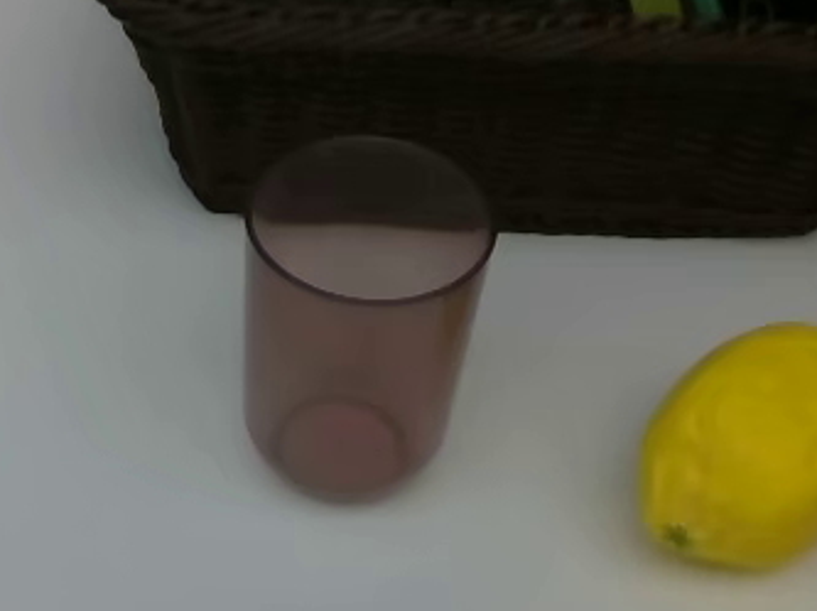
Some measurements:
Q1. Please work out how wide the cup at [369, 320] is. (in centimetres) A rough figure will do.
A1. 6 centimetres

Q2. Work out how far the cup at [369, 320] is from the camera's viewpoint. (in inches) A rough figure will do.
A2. 15 inches

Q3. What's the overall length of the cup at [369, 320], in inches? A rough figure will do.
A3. 4 inches

